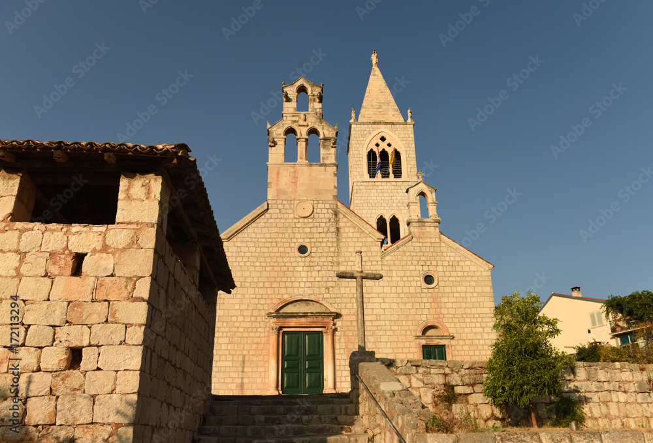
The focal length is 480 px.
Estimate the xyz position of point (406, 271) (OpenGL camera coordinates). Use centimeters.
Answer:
(264, -164, -1577)

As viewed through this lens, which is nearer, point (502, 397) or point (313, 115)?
point (502, 397)

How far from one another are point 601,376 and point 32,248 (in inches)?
466

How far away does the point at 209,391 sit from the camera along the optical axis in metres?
9.90

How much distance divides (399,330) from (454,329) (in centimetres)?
179

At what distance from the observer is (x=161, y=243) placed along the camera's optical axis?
6.42m

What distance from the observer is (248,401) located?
10180 millimetres

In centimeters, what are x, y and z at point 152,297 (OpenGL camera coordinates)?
(-219, -96, -600)

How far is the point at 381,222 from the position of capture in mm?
30688

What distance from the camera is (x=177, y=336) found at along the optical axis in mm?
7207

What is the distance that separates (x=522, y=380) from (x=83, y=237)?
8577mm

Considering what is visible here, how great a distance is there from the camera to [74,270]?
19.5ft

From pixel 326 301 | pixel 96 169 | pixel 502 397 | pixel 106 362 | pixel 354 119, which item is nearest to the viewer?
pixel 106 362

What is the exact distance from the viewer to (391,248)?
52.7 ft

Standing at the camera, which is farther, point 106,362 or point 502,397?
point 502,397

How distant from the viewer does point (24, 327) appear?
18.5 feet

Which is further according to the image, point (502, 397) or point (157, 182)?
point (502, 397)

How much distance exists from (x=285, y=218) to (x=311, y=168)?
2.03 metres

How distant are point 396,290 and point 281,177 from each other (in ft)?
17.9

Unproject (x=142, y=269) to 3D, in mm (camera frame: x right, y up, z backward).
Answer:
(-2291, -592, -5930)

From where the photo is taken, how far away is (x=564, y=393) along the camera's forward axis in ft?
35.5

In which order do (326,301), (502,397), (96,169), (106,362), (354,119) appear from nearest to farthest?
1. (106,362)
2. (96,169)
3. (502,397)
4. (326,301)
5. (354,119)

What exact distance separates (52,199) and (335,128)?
1072 centimetres
